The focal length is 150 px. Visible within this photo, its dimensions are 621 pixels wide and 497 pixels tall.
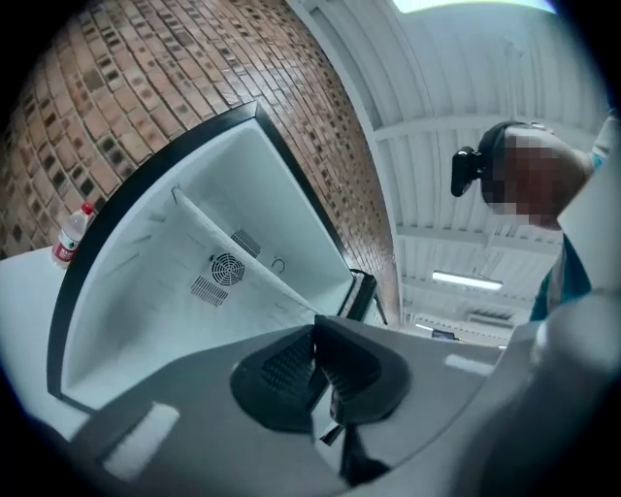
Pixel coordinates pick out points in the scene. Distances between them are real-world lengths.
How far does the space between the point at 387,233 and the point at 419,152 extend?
1.004 m

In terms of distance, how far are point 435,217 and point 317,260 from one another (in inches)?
87.36

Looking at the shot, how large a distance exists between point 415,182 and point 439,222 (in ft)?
2.413

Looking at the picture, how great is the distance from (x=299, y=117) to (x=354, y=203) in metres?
0.654

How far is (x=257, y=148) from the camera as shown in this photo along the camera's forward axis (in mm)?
154

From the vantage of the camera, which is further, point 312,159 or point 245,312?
point 312,159

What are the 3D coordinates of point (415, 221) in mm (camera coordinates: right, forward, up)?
(1555, 1947, 381)

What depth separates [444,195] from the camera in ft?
4.547

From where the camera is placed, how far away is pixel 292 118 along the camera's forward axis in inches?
21.38

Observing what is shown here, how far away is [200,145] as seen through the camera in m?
0.099

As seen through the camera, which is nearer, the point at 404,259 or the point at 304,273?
the point at 304,273

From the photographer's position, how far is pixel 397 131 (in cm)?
108.1

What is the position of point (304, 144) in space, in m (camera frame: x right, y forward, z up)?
(-0.044, 0.617, 0.492)

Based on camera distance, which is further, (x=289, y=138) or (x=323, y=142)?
(x=323, y=142)

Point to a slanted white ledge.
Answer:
(228, 243)

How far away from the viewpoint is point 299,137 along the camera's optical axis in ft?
1.931

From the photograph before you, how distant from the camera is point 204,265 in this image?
0.895 feet

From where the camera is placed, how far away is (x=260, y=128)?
0.139 m

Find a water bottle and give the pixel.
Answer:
[69, 233]
